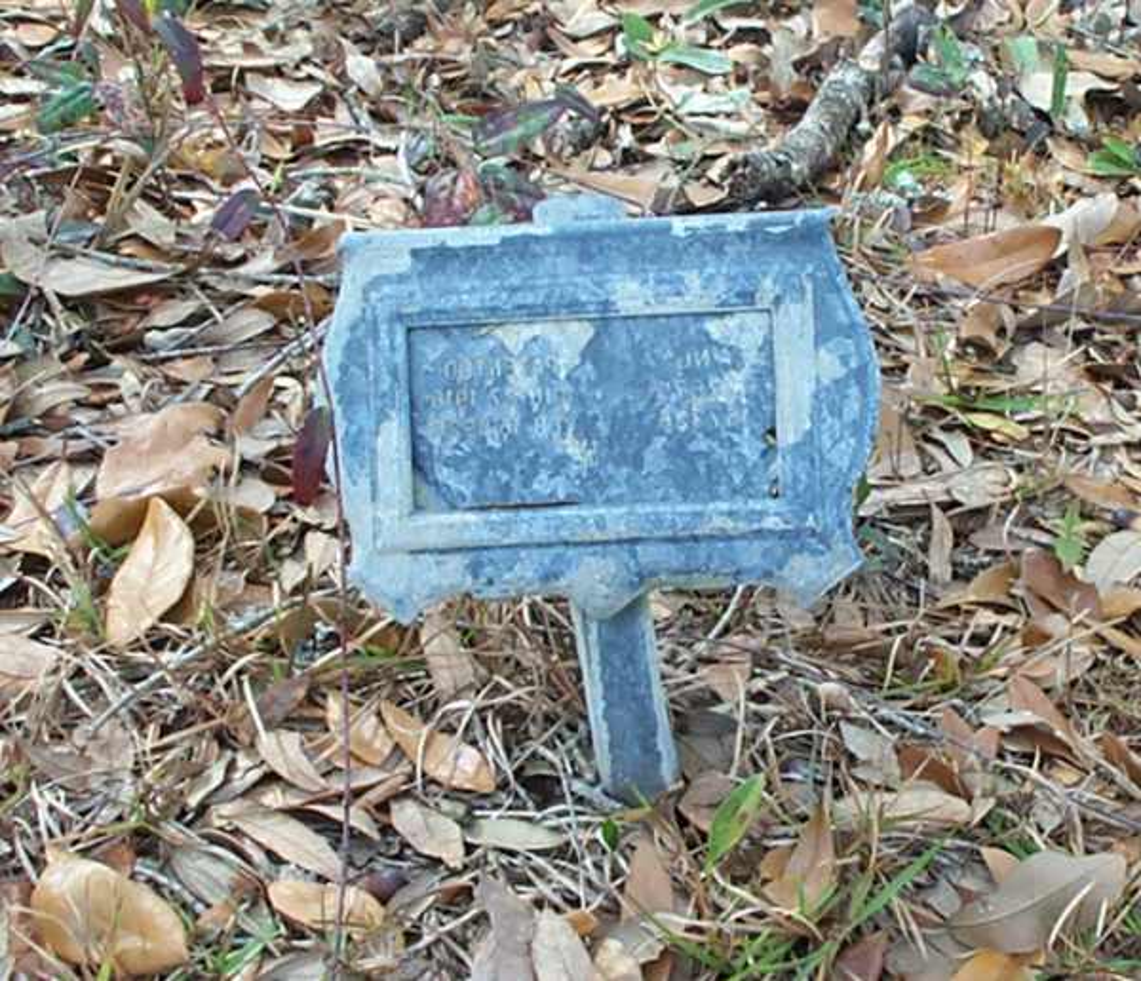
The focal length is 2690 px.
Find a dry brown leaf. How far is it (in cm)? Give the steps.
Position in the image: (1041, 902)
Opposite edges: (955, 938), (1124, 865)
Apparent size = sqrt((1124 - 955)^2 + (938 - 865)^2) = 184 px
Physical size: about 7.0 cm
Distance = focal length * physical size / apparent size = 2690 * 7.0 / 184 = 102.3 cm
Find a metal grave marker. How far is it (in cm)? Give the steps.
Position in the image: (599, 424)
Opposite edges: (337, 419), (868, 436)
Apparent size = sqrt((868 - 337)^2 + (436 - 419)^2) = 531 px
Physical size: about 18.7 cm
Distance = focal length * physical size / apparent size = 2690 * 18.7 / 531 = 94.7 cm
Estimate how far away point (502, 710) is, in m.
1.106
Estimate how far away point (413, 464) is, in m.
0.952
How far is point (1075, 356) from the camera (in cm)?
132.5
